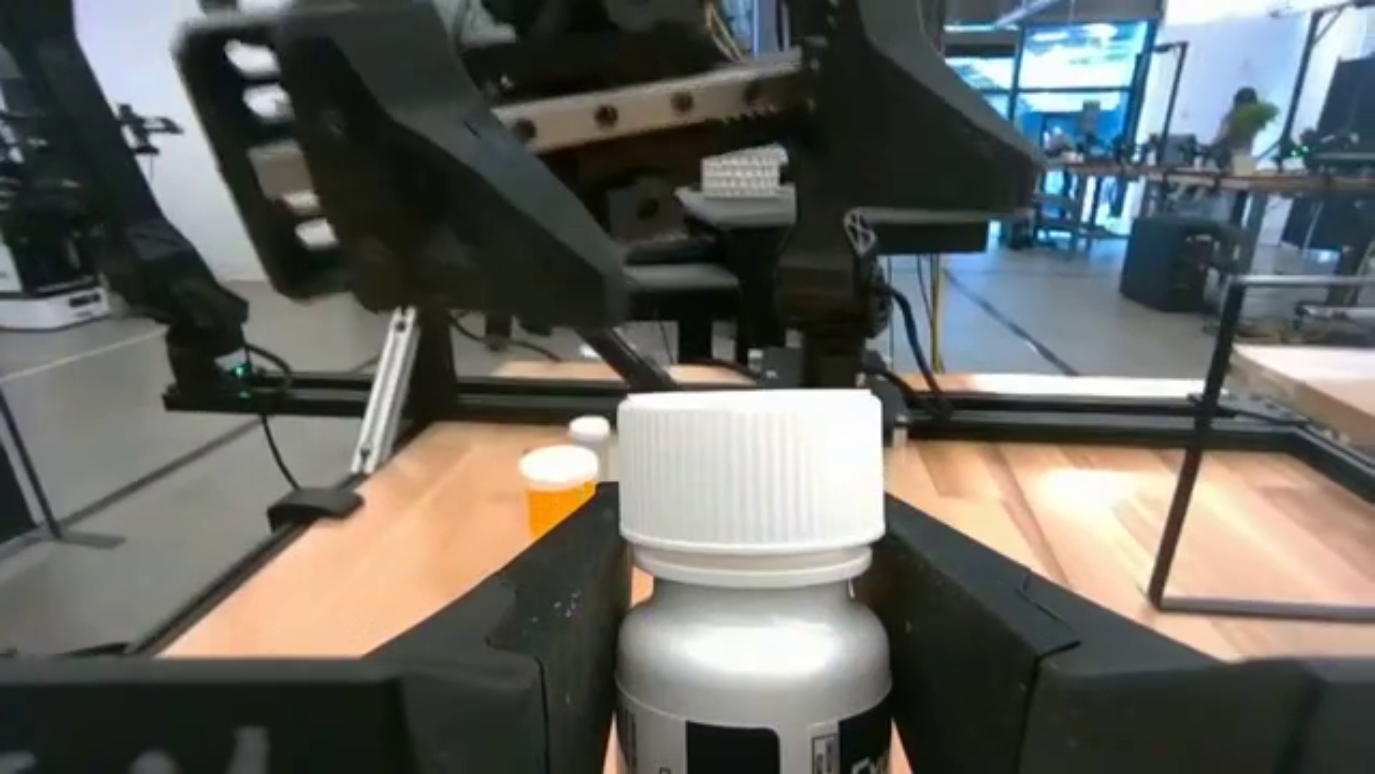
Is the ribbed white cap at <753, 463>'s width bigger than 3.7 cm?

No

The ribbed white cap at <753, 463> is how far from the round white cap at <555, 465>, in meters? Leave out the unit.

0.339

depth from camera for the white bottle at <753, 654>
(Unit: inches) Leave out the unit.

2.9

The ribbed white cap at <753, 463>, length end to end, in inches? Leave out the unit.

1.2

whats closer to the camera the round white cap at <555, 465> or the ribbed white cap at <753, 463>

ribbed white cap

